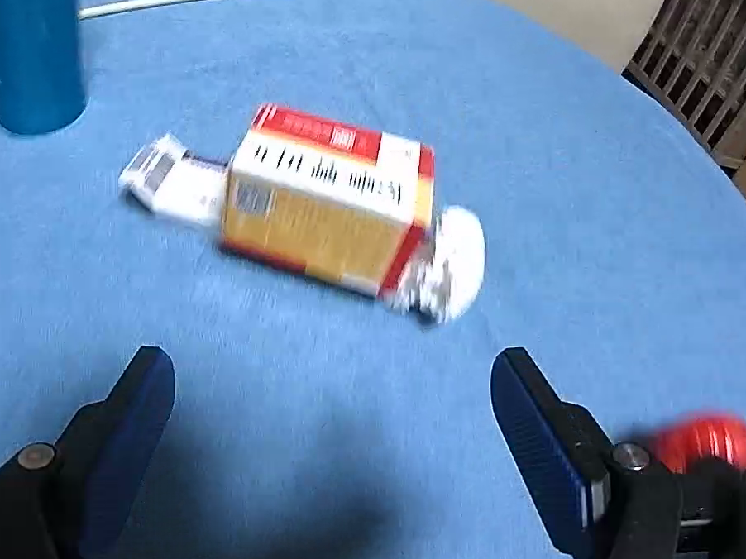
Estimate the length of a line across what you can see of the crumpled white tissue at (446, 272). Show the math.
Actual size ≈ 5.1 cm
Edge pixels: (420, 313), (480, 221)
Apparent size = √((480 - 420)² + (313 - 221)²) = 110 px
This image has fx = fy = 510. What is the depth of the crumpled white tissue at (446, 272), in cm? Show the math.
Distance from the camera = focal length · actual size / apparent size = 510 · 5.1 / 110 = 23.6 cm
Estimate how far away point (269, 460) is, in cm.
17.9
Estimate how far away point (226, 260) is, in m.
0.241
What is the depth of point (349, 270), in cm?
22.3
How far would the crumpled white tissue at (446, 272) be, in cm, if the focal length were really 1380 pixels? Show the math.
Distance from the camera = focal length · actual size / apparent size = 1380 · 5.1 / 110 = 64.0 cm
